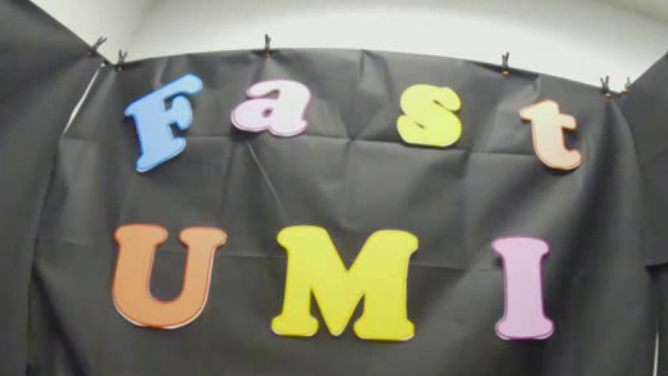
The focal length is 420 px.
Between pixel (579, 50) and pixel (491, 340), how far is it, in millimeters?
1282
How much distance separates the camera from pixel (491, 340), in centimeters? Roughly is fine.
90
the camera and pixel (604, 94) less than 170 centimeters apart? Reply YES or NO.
YES
